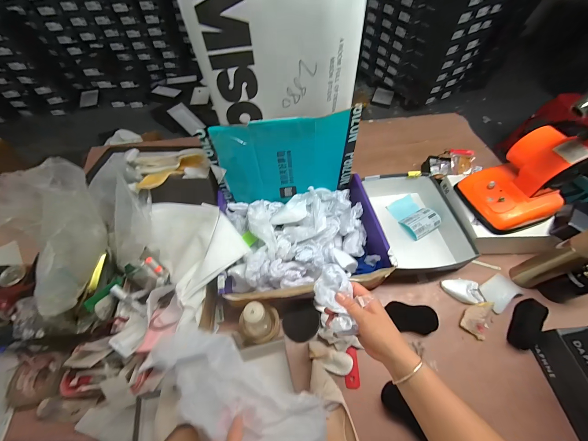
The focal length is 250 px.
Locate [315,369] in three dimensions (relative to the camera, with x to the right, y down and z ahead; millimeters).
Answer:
(48, 337, 558)

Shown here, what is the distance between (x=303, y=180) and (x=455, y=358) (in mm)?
582

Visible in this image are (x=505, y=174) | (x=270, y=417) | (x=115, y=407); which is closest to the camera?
(x=270, y=417)

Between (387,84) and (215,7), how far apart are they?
7.419ft

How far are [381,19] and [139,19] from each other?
6.557 ft

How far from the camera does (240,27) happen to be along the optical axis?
1.258ft

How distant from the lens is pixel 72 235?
1.614 feet

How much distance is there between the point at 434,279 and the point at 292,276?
0.422 m

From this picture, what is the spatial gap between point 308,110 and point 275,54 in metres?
0.121

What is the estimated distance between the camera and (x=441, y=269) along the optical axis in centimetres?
70.8

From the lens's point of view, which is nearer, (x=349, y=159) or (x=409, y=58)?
(x=349, y=159)

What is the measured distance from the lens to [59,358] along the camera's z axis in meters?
0.546

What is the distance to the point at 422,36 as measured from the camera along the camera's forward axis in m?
1.759

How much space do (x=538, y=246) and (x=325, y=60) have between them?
29.52 inches

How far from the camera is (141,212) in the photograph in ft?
1.764

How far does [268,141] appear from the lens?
22.13 inches

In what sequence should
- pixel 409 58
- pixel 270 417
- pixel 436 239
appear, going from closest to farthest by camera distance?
pixel 270 417, pixel 436 239, pixel 409 58

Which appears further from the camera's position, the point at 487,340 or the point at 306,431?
the point at 487,340

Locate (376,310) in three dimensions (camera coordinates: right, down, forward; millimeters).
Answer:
(128, 140, 382)

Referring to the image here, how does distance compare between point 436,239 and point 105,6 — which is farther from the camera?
point 105,6

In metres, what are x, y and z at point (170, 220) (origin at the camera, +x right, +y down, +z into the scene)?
(-0.314, 0.001, 0.629)

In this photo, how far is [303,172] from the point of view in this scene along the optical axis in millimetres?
664

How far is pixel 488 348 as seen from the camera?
60.0cm
